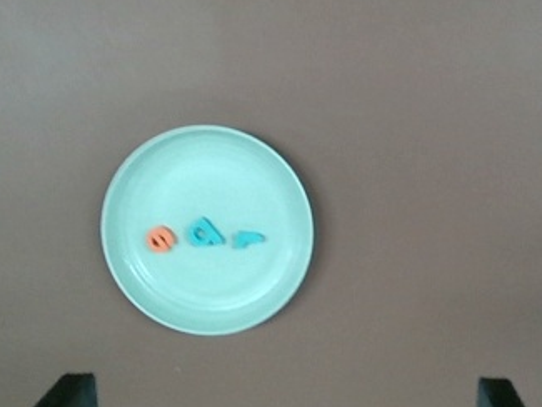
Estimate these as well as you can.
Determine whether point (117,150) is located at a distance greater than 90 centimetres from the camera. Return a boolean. False
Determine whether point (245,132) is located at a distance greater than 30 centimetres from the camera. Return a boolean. True
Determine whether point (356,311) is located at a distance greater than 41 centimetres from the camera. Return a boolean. True
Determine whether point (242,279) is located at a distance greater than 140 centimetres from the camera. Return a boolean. False
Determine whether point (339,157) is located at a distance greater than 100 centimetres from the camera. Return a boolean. False
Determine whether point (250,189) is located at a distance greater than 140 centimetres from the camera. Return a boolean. False
